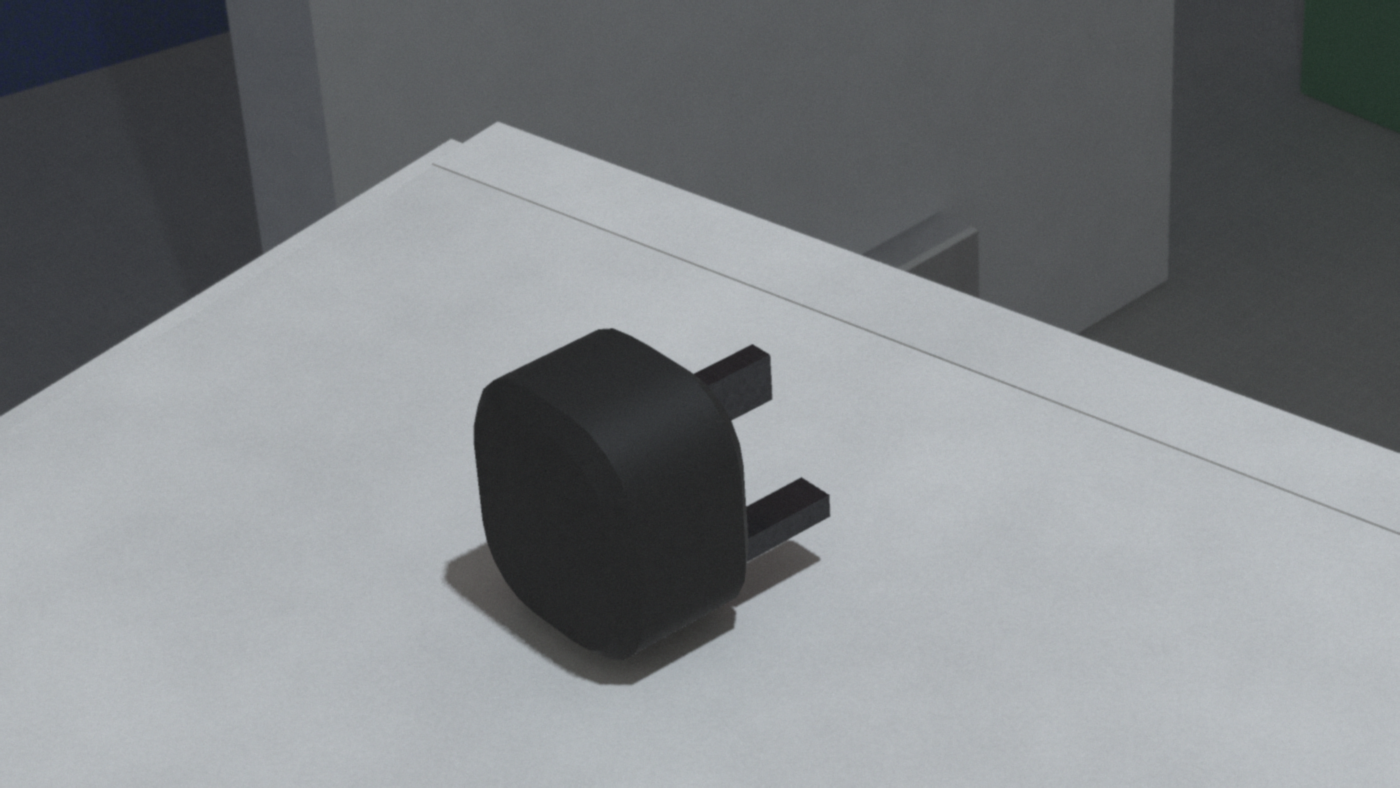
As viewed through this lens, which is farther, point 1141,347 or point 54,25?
point 54,25

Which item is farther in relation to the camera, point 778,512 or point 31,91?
point 31,91

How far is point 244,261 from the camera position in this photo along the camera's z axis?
317.4 centimetres

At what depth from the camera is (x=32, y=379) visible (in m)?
3.028

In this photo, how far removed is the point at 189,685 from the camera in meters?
0.500

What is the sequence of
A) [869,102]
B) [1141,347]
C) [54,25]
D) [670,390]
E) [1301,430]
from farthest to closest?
[54,25]
[1141,347]
[869,102]
[1301,430]
[670,390]

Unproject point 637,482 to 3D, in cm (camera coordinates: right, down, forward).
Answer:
(-0.9, 1.2, 47.6)

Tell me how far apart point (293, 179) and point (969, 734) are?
6.267 ft

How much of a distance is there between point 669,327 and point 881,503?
0.062 metres

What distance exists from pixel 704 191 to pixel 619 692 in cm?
209.6

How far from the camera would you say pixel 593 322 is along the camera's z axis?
1.886ft

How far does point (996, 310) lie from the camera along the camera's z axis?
570mm

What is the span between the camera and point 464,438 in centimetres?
54.9

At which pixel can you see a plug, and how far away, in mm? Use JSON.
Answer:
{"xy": [627, 488], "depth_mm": 475}

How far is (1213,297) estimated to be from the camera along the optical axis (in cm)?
303.2

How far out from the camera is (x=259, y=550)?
0.527 metres

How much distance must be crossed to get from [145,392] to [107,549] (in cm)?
4.3

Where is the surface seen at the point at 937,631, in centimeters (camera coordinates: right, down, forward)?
(3.4, 3.4, 50.1)
